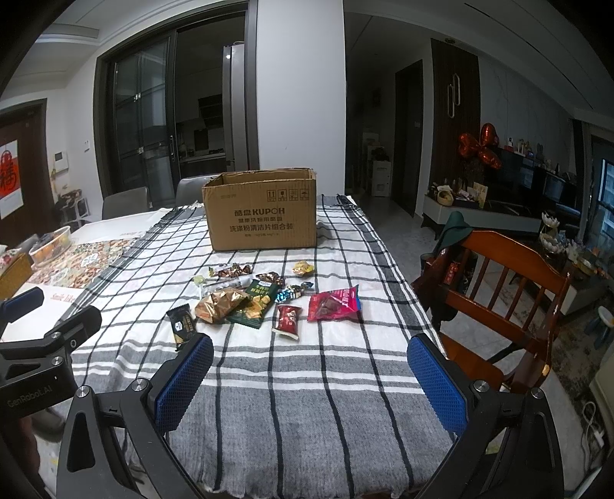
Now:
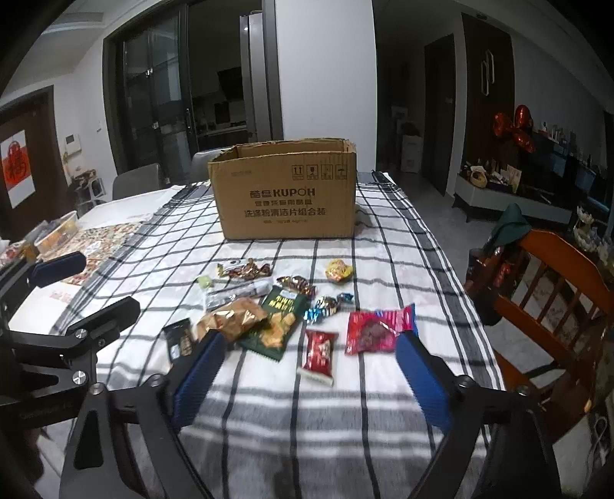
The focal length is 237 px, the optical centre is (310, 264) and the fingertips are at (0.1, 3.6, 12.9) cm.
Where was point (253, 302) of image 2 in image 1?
[239, 290]
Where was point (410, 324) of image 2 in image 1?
[354, 298]
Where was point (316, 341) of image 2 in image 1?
[285, 311]
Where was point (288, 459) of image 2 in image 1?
[266, 392]
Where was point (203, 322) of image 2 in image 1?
[200, 305]
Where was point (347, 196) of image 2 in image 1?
[309, 213]
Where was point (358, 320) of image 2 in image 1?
[317, 299]
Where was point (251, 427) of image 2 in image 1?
[238, 371]
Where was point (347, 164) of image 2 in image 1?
[309, 189]
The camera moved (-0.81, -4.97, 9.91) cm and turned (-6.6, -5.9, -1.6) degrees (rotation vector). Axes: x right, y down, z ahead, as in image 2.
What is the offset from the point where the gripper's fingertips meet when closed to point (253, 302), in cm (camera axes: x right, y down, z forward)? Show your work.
Same point in image 1: (239, 290)
Lens distortion: small
Corrected for the turn = (239, 290) rotated by (6.6, 5.9, 1.6) degrees = (265, 261)
Parallax in y = 261 - 302 = -41 px
Pixels from centre = 261 - 264 = -3 px
Depth = (focal length · move down - pixels from centre · move ahead) / parallax = (237 · (-4.97) - (-3) · 9.91) / (-41) = (-1177.89 - (-29.73)) / (-41) = -1148.16 / (-41) = 28.0 cm
Right of the camera ≈ -6.9 cm
Down from the camera ≈ 4.6 cm
From the fingertips = (right, down, depth) - fingertips = (-6.9, 4.6, 28.0) - (0.1, 3.6, 12.9) = (-7.0, 1.0, 15.1) cm
Would the fingertips close on that exact spot? no
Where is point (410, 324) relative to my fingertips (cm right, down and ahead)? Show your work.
Same point in image 1: (354, 298)
Lens distortion: too large to triangulate
Estimated depth ≈ 21.8 cm
Right of the camera ≈ 10.0 cm
Down from the camera ≈ 6.0 cm
From the fingertips = (right, down, depth) - fingertips = (10.0, 6.0, 21.8) - (0.1, 3.6, 12.9) = (9.9, 2.4, 8.9) cm
Would the fingertips close on that exact spot? no
